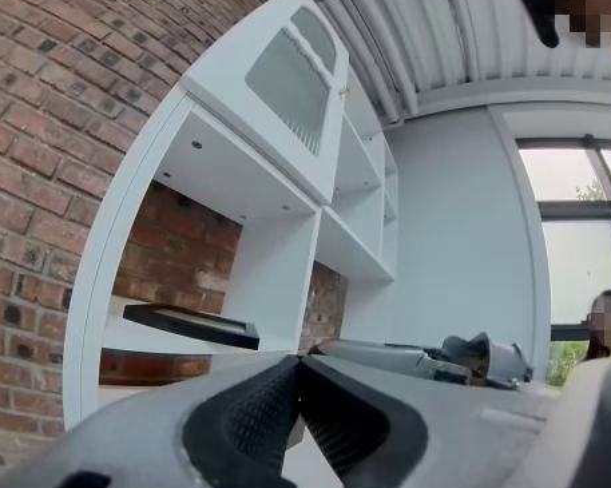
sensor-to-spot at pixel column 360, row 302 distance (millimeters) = 950
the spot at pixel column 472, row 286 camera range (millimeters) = 887
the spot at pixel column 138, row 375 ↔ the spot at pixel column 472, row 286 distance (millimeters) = 1390
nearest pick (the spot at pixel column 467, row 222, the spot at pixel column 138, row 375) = spot at pixel column 138, row 375
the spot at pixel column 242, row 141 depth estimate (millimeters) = 237
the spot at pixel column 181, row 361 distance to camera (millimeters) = 402
